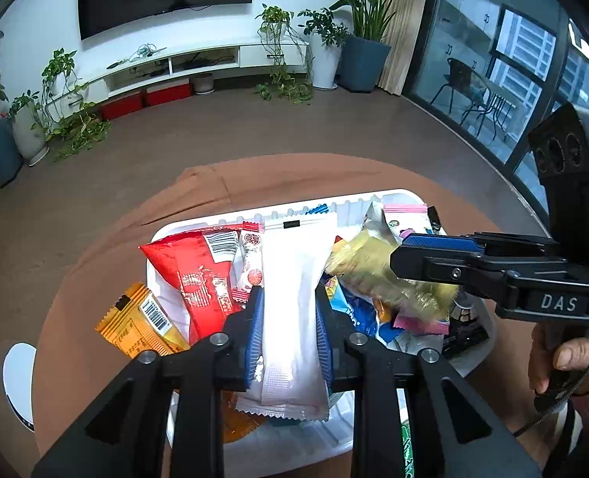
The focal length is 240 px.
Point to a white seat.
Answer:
[19, 380]

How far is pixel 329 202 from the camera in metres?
0.268

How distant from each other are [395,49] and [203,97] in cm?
204.1

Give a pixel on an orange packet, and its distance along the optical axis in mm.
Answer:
(139, 325), 119 mm

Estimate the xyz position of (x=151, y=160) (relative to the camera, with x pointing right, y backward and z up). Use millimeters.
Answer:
(-785, -1093, 433)

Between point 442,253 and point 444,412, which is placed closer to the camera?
point 444,412

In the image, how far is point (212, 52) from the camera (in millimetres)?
1450

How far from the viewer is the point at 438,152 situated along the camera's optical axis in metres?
1.591

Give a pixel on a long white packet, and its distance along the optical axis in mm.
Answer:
[290, 295], 119 mm

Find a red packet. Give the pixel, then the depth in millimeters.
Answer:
(197, 279), 157 millimeters

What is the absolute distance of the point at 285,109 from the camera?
156.2 centimetres

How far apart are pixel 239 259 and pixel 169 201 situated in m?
0.190

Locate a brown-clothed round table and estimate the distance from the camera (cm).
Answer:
(294, 175), 35.6 cm

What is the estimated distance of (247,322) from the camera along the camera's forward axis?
3.71 inches

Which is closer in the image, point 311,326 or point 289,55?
point 311,326

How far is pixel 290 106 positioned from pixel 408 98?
173.9 cm

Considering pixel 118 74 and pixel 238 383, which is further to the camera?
pixel 118 74

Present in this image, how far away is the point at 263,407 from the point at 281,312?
4.9 centimetres

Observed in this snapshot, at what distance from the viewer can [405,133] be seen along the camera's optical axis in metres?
1.656

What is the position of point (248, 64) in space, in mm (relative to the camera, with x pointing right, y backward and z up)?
(-358, -1509, 1395)

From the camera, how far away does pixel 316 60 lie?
5.554 feet

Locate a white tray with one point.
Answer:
(371, 196)

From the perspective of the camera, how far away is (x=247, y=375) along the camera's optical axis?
7.1cm
